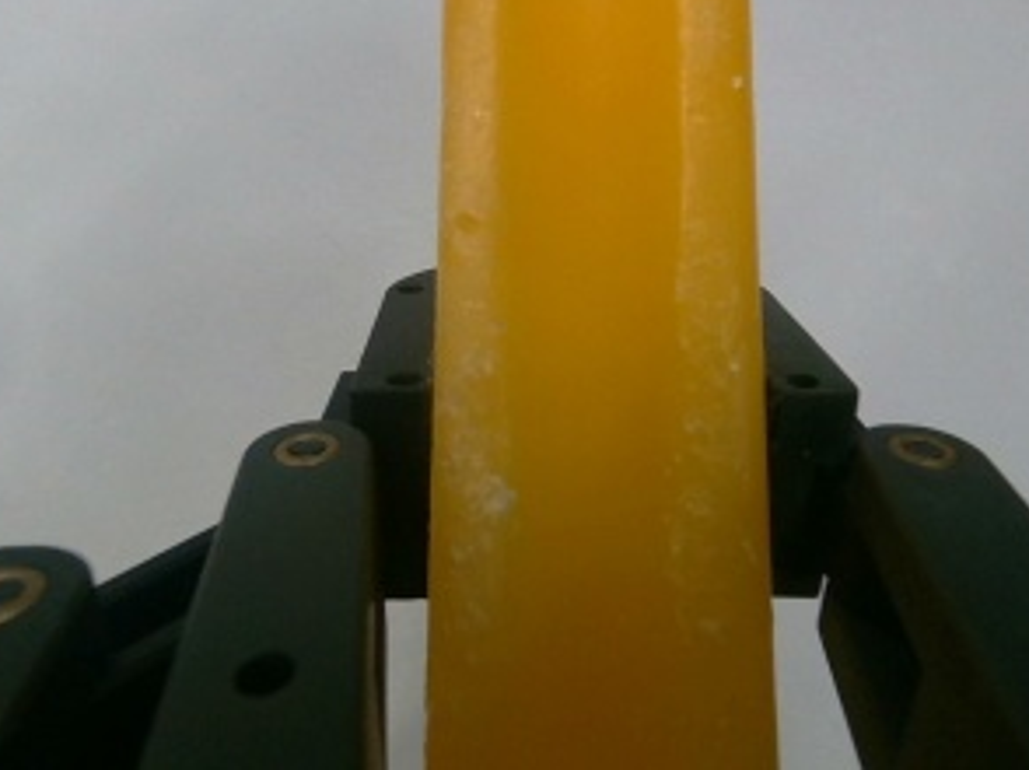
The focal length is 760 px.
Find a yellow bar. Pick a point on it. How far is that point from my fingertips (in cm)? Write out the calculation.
Where the fingertips would meet: at (555, 317), depth ≈ 10.8 cm
Yellow bar: at (600, 631), depth ≈ 6.9 cm
Forward = object depth - fingertip depth = 6.9 - 10.8 = -3.9 cm
Right of the fingertips ≈ 0.2 cm
Down from the fingertips ≈ 3.0 cm
Straight-line distance = √(forward² + right² + down²) = √((-3.9)² + 0.2² + 3.0²) = 4.9 cm
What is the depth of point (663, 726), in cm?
6.8
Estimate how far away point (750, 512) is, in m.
0.072
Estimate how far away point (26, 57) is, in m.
0.205
